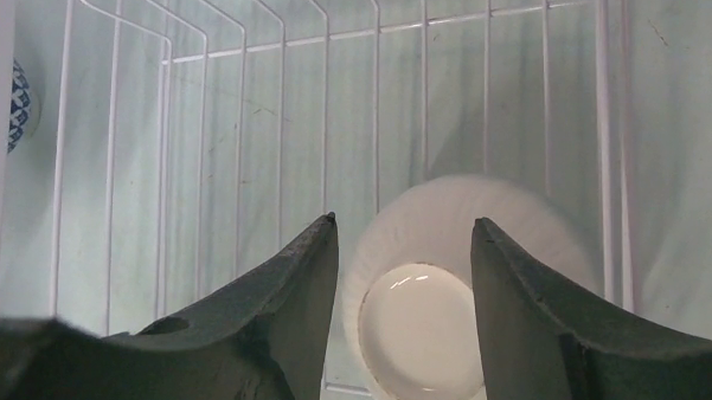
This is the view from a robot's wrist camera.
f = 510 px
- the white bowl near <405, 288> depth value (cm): 19
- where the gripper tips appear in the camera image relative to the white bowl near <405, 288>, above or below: above
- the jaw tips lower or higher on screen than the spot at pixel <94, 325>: higher
